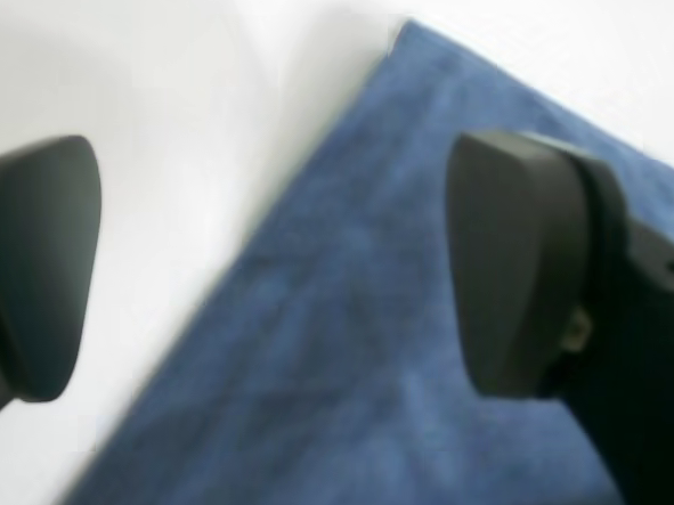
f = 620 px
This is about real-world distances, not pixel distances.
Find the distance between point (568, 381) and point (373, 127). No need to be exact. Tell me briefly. Close to 0.10 meters.
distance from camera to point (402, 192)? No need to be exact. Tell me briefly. Somewhere near 0.17 meters.
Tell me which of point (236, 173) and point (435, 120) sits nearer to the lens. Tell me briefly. Point (236, 173).
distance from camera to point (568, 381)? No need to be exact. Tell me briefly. Roughly 0.09 meters.
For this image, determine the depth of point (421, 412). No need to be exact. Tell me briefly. Depth: 0.17 meters.
